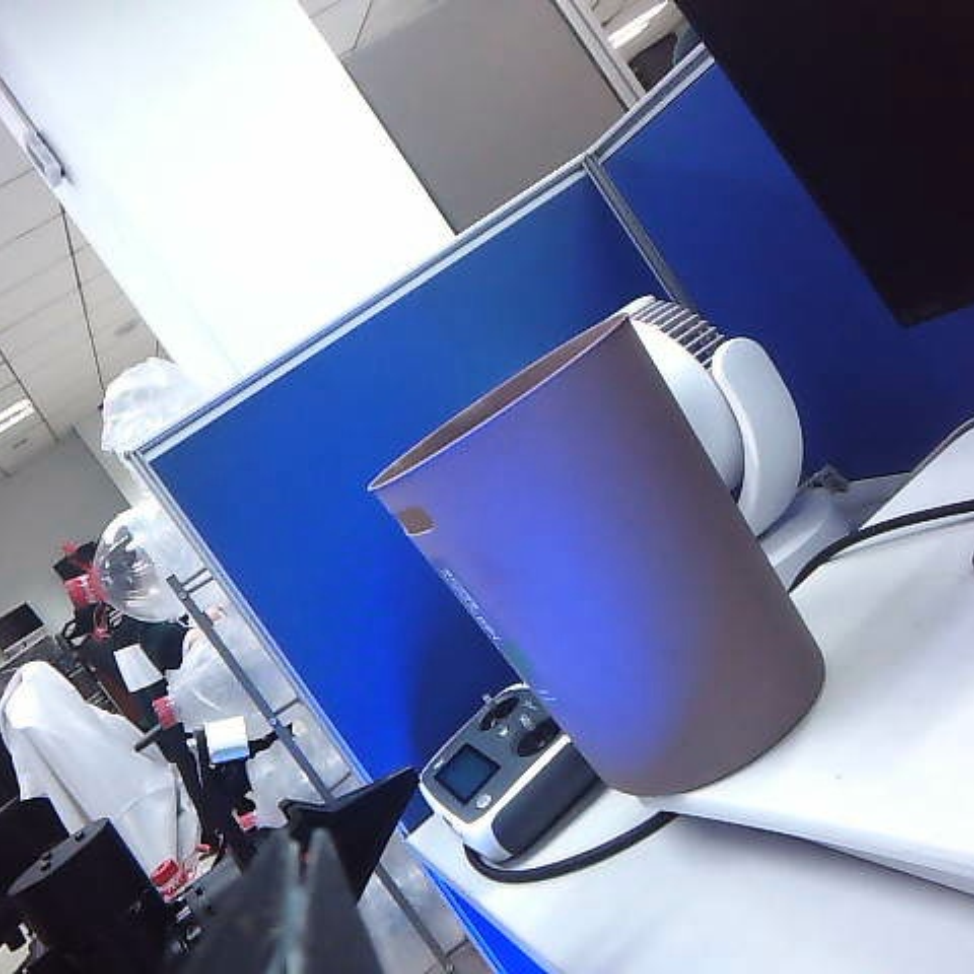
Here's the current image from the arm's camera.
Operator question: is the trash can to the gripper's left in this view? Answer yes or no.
no

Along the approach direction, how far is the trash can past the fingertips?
Approximately 0.371m.

